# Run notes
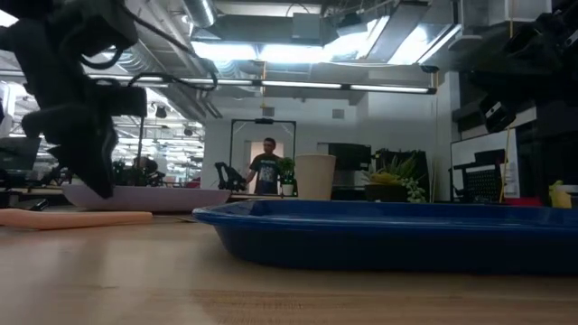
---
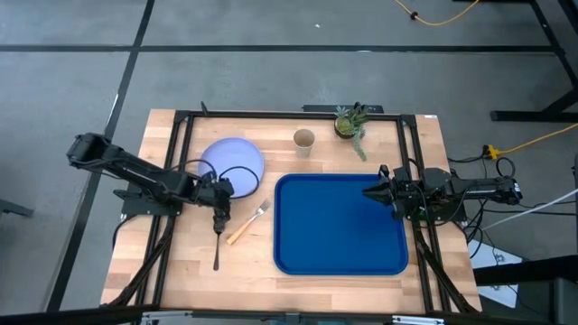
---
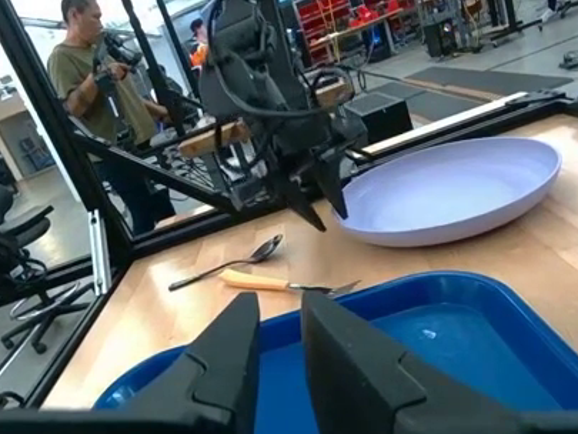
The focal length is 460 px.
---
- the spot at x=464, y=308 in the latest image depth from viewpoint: 38.0 centimetres
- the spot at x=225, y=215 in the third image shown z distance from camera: 77.2 centimetres
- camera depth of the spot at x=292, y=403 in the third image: 34.6 centimetres
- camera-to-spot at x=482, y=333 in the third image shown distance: 35.0 centimetres
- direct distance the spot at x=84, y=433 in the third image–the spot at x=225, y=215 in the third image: 74.7 centimetres
